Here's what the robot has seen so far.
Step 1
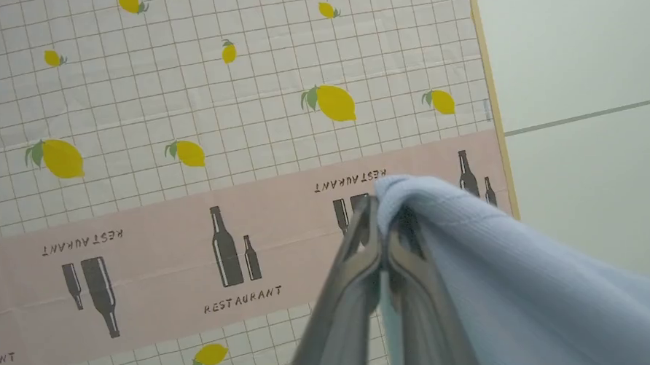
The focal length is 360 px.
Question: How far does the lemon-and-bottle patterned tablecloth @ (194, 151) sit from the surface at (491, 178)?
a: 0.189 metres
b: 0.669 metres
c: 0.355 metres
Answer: b: 0.669 metres

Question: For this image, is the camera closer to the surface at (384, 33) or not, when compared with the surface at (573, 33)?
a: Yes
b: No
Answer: a: Yes

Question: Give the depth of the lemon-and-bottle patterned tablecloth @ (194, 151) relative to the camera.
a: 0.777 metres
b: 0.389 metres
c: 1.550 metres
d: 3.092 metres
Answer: a: 0.777 metres

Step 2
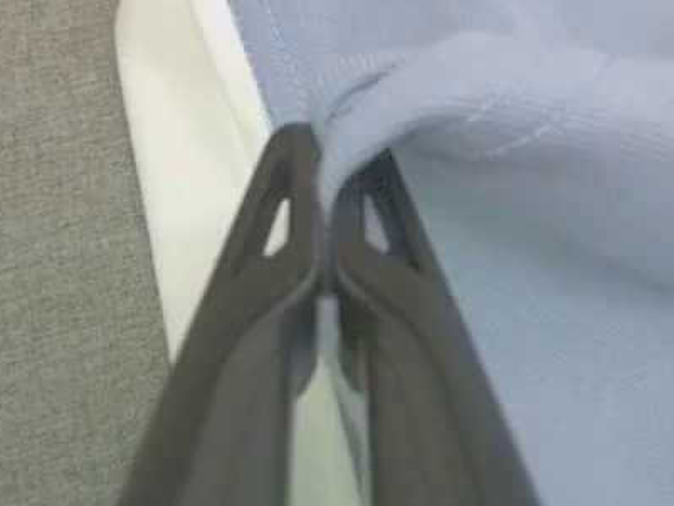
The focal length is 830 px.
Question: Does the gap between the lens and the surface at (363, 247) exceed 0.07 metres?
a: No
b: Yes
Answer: b: Yes

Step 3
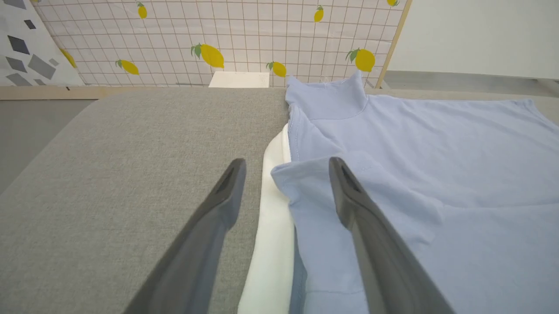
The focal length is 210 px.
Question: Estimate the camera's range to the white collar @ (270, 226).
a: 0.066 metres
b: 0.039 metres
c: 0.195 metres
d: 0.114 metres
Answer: c: 0.195 metres

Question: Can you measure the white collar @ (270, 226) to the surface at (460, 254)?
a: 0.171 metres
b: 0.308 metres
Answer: a: 0.171 metres

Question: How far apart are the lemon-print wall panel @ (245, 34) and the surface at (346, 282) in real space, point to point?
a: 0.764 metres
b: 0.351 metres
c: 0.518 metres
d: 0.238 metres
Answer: a: 0.764 metres

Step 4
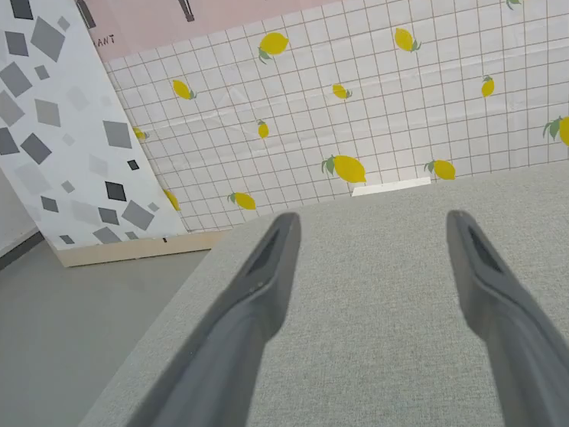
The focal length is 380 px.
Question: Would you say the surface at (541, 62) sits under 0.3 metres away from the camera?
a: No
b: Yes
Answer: a: No

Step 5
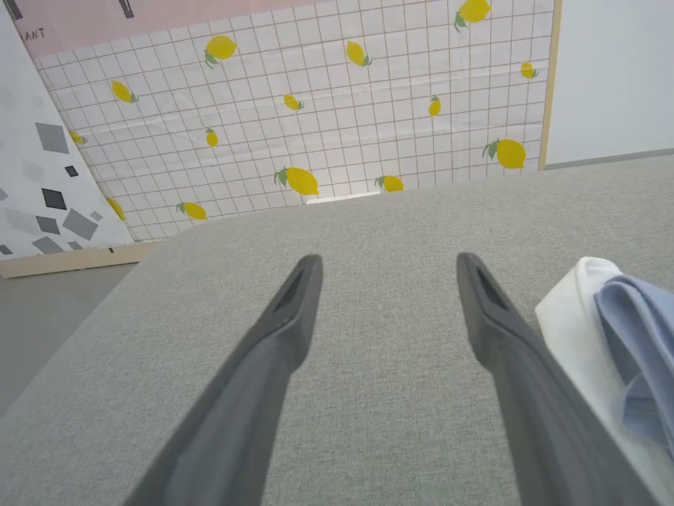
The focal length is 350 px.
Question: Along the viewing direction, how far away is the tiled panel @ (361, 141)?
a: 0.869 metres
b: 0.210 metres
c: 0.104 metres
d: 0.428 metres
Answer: a: 0.869 metres

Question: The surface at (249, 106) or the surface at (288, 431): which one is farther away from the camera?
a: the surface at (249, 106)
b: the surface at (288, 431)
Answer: a: the surface at (249, 106)

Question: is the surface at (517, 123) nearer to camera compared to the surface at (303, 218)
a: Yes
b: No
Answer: b: No

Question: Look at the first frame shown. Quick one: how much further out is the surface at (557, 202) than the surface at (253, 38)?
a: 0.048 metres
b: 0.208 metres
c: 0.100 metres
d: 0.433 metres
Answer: b: 0.208 metres

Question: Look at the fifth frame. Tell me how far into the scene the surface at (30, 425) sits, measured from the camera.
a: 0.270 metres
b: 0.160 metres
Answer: a: 0.270 metres

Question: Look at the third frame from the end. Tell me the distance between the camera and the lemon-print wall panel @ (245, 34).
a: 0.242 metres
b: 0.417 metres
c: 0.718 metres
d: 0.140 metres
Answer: c: 0.718 metres

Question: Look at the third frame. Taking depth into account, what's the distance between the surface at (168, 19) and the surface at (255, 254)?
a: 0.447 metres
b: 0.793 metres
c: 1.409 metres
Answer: b: 0.793 metres

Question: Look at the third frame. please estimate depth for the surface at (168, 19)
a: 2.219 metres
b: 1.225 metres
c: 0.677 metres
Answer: c: 0.677 metres

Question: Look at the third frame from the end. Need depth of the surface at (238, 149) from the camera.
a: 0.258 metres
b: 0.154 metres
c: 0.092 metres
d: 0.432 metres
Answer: a: 0.258 metres

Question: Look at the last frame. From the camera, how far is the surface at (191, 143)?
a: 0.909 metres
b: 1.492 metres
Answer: a: 0.909 metres

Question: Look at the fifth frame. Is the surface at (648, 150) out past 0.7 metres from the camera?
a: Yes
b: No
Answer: a: Yes

